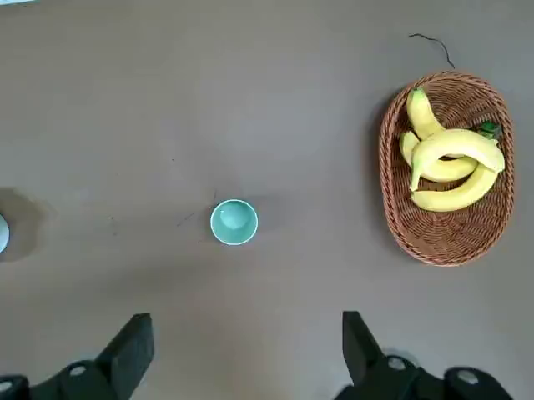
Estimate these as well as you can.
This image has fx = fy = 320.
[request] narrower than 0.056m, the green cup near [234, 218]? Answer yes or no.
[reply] no
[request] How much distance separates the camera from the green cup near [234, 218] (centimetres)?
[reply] 60.7cm
